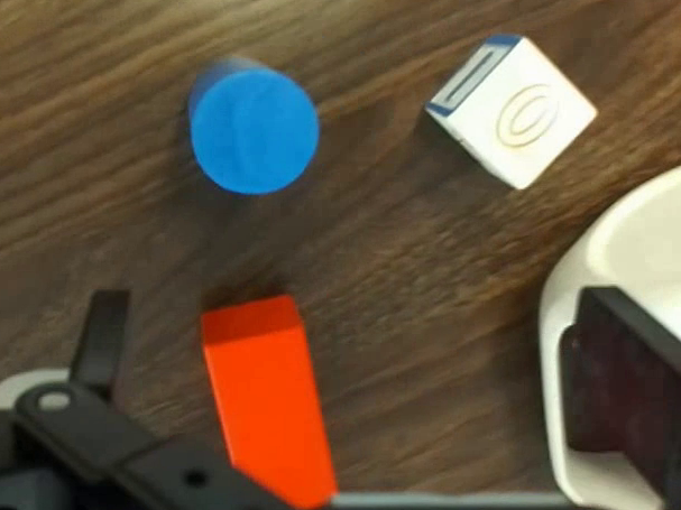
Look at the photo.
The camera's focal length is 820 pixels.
Give a pixel on a blue cylinder, and its distance along the optical axis in centimetres. (255, 130), 19.0 cm
Give a pixel on a red block, and its distance along the optical axis in centimetres. (269, 398), 24.2 cm
Locate the letter block and estimate the distance from the camera (centimetres). (523, 113), 23.3 cm
